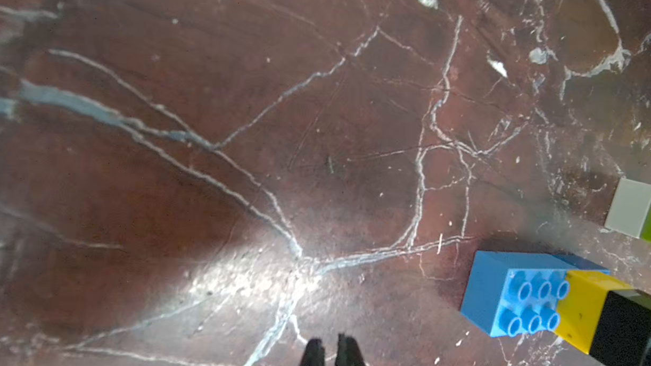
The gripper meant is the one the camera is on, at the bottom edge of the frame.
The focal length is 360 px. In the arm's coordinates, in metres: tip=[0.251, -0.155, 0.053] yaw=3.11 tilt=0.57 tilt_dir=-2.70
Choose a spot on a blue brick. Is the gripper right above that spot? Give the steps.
Blue brick: at (517, 297)
Spot straight below the gripper: (275, 278)
Gap right in the image ~ 0.107 m
Gap up in the image ~ -0.028 m
Image right, in the arm's axes = (cos(yaw), sin(yaw)) = (cos(3.11), sin(3.11)) = (-1.000, 0.032)
Image up, in the arm's axes = (-sin(yaw), cos(yaw)) = (-0.032, -1.000)
Move = gap right * image right + gap up * image up = 0.107 * (-1.000, 0.032) + (-0.028) * (-0.032, -1.000) = (-0.106, 0.031) m
Target = tip + move = (0.251, -0.155) + (-0.106, 0.031) = (0.145, -0.124) m
Distance to move = sqrt((-0.106)**2 + 0.031**2) = 0.110 m
Lined up (within 0.02 m)? 0.110 >= 0.02, so no
